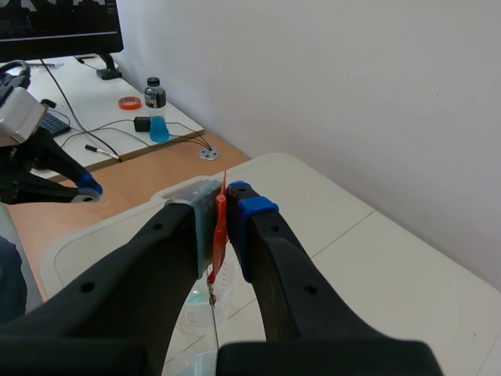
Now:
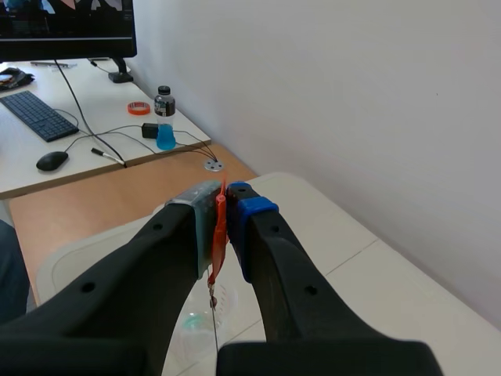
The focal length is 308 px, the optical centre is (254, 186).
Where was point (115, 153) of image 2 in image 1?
[109, 149]
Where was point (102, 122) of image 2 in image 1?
[94, 119]
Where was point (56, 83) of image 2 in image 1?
[45, 83]
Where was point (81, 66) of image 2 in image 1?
[68, 65]
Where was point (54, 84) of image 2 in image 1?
[42, 84]
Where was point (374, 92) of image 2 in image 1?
[362, 66]
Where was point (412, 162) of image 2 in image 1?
[403, 133]
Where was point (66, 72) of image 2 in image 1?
[53, 72]
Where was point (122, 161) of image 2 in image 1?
[117, 156]
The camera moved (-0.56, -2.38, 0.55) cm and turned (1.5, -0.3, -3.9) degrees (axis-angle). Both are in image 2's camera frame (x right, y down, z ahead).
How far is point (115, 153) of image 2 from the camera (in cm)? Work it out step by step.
Same point in image 1: (109, 149)
Lens distortion: small
Without the rotation = (109, 149) rotated by (-1.5, 0.3, 3.9) degrees = (114, 148)
Parallax in y = 148 − 153 = -5 px, too small to triangulate
Estimated depth ≈ 106.2 cm
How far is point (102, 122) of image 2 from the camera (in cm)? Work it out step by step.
Same point in image 1: (94, 119)
Lens distortion: small
Without the rotation = (94, 119) rotated by (-1.5, 0.3, 3.9) degrees = (102, 117)
Parallax in y = 117 − 122 = -5 px, too small to triangulate
Estimated depth ≈ 121.6 cm
